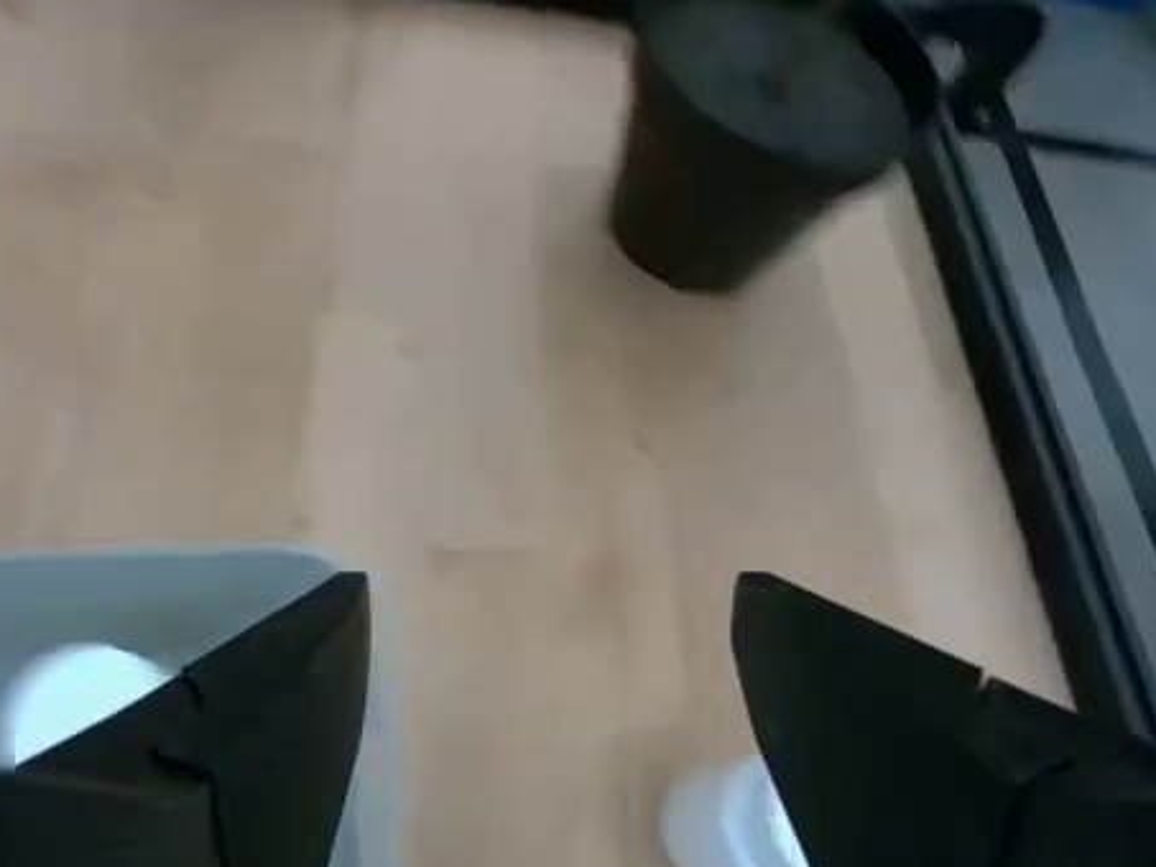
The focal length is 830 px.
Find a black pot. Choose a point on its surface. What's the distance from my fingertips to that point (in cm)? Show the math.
Where the fingertips would meet: pixel (550, 604), depth ≈ 10.9 cm
Black pot: pixel (743, 149), depth ≈ 29.0 cm
Ahead = object depth − fingertip depth = 29.0 − 10.9 = 18.1 cm
Right of the fingertips ≈ 8.6 cm
Down from the fingertips ≈ -12.9 cm
Total distance = √(ahead² + right² + down²) = √(18.1² + 8.6² + (-12.9)²) = 23.8 cm
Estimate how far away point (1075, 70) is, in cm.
225.9
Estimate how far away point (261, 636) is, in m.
0.084
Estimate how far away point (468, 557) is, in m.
0.306
